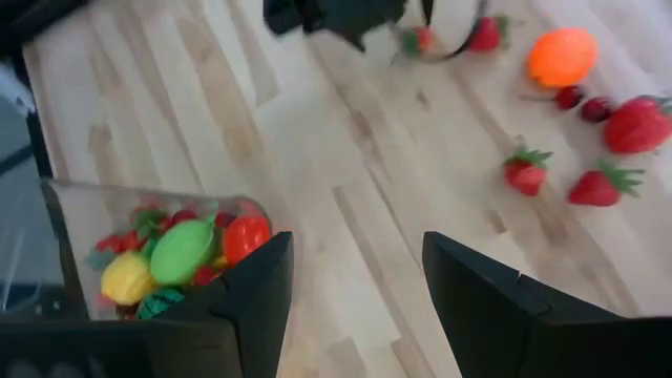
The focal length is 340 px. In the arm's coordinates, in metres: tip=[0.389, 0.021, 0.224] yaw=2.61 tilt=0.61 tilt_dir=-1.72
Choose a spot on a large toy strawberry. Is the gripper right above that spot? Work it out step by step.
Large toy strawberry: at (637, 130)
Spot straight below the gripper: (407, 253)
Error right in the image ≈ 0.190 m
Error up in the image ≈ 0.097 m
Image right, in the arm's axes = (cos(yaw), sin(yaw)) = (cos(2.61), sin(2.61)) = (-0.862, 0.507)
Image up, in the arm's axes = (-sin(yaw), cos(yaw)) = (-0.507, -0.862)
Move = error right · image right + error up · image up = 0.190 · (-0.862, 0.507) + 0.097 · (-0.507, -0.862) = (-0.213, 0.013) m
New position = tip + move = (0.389, 0.021) + (-0.213, 0.013) = (0.176, 0.034) m
Distance to move = √((-0.213)² + 0.013²) = 0.213 m
Lined up (within 0.02 m)? 0.213 ≥ 0.02, so no
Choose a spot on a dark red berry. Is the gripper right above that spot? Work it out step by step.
Dark red berry: at (599, 106)
Spot straight below the gripper: (407, 253)
Error right in the image ≈ 0.174 m
Error up in the image ≈ 0.127 m
Image right, in the arm's axes = (cos(yaw), sin(yaw)) = (cos(2.61), sin(2.61)) = (-0.862, 0.507)
Image up, in the arm's axes = (-sin(yaw), cos(yaw)) = (-0.507, -0.862)
Move = error right · image right + error up · image up = 0.174 · (-0.862, 0.507) + 0.127 · (-0.507, -0.862) = (-0.214, -0.021) m
New position = tip + move = (0.389, 0.021) + (-0.214, -0.021) = (0.175, 0.000) m
Distance to move = √((-0.214)² + (-0.021)²) = 0.215 m
Lined up (within 0.02 m)? 0.215 ≥ 0.02, so no
